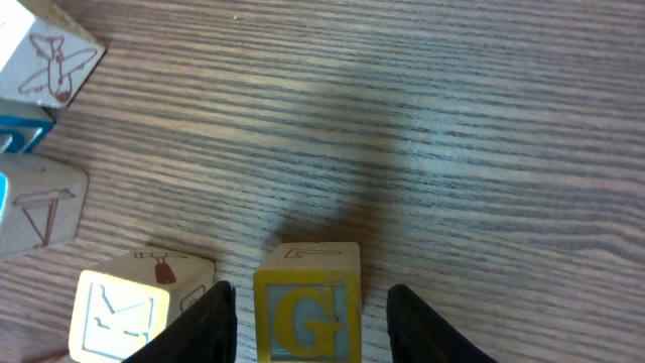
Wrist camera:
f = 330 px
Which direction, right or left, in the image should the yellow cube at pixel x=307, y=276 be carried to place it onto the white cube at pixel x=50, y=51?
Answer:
left
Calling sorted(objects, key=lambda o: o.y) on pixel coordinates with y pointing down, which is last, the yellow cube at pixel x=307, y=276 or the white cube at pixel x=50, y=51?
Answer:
the yellow cube
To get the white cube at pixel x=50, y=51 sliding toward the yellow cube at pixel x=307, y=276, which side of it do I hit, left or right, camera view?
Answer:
left
